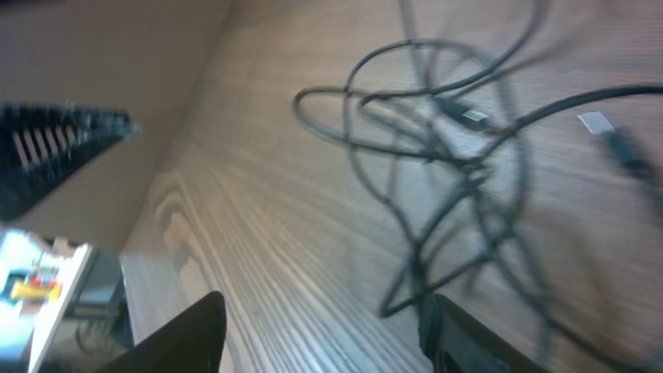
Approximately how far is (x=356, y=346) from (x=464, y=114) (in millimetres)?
161

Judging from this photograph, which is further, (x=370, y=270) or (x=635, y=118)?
(x=370, y=270)

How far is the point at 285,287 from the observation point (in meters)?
0.281

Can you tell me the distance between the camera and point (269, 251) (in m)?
0.313

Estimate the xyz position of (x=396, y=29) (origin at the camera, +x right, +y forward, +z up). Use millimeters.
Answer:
(58, 284, 133)

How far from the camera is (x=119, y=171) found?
25.66 inches

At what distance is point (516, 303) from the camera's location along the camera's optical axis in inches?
6.15

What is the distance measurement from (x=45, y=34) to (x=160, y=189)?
30.2 cm

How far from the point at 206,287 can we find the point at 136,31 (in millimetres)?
489

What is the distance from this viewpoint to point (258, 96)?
17.42 inches

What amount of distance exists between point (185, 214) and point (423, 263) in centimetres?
40.3

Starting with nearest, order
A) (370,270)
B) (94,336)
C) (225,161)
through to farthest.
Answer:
(370,270) < (225,161) < (94,336)

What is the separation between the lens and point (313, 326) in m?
0.244

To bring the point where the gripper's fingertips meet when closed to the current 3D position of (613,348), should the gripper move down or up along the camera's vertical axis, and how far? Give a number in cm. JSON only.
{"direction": "down", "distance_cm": 2.8}

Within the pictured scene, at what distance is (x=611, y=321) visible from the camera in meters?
0.131

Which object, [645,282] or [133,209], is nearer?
[645,282]

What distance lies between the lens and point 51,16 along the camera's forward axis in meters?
0.531

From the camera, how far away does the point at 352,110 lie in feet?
0.954

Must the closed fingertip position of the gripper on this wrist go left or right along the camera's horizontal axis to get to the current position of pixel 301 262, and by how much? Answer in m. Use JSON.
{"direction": "left", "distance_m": 0.021}

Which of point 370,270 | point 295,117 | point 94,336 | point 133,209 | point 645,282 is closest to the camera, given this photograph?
point 645,282

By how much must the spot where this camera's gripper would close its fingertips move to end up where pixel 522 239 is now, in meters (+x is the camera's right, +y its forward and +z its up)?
(0.095, 0.068, 0.008)

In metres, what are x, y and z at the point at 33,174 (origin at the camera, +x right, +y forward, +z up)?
(-0.149, 0.168, 0.006)

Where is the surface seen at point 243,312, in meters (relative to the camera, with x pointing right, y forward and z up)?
(-0.079, 0.313, -0.119)

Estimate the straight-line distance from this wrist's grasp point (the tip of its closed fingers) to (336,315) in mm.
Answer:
148

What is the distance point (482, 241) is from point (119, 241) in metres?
0.742

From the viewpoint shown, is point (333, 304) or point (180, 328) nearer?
point (180, 328)

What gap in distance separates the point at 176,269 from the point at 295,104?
28.4 centimetres
